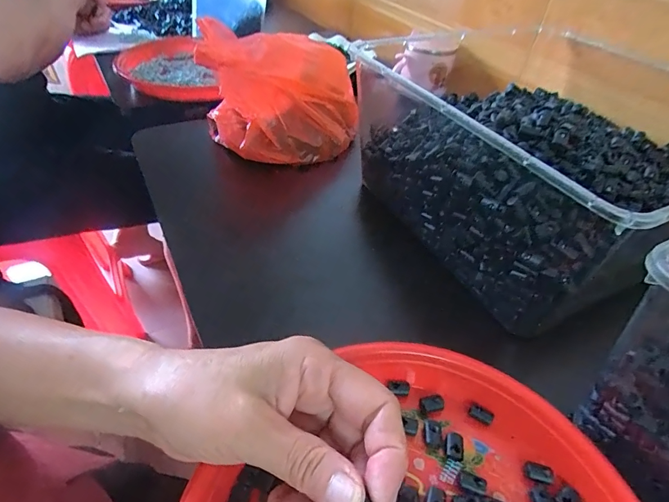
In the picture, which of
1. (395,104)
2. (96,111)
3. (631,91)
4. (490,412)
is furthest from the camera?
(96,111)

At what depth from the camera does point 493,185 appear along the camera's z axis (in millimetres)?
284

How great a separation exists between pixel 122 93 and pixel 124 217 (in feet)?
1.244

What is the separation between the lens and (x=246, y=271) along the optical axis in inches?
23.47

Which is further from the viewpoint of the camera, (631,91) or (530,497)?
(631,91)

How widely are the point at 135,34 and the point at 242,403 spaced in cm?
90.1

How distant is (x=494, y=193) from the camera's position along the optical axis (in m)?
0.287

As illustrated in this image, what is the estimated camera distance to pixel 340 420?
0.587 ft

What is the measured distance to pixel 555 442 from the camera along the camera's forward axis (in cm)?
24.3

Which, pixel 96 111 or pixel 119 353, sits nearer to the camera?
pixel 119 353

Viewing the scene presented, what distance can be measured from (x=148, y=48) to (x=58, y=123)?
0.955 ft

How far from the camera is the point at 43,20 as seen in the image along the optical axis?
1.756 ft

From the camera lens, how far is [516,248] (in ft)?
0.918

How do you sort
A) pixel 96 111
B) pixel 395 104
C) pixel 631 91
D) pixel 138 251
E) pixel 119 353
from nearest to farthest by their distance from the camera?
pixel 119 353 → pixel 631 91 → pixel 395 104 → pixel 96 111 → pixel 138 251

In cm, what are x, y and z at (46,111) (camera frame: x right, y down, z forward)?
(-60.3, -29.2, 83.1)

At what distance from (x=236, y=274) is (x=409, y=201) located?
0.328 m

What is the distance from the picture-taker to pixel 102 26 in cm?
81.9

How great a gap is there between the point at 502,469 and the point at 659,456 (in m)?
0.080

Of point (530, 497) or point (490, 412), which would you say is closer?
point (530, 497)

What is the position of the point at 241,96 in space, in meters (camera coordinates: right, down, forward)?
(-0.103, -0.171, 0.440)

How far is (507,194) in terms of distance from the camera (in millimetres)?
282

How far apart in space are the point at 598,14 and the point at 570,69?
0.070 metres

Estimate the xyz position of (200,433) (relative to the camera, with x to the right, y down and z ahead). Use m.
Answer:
(-0.054, 0.074, 0.161)
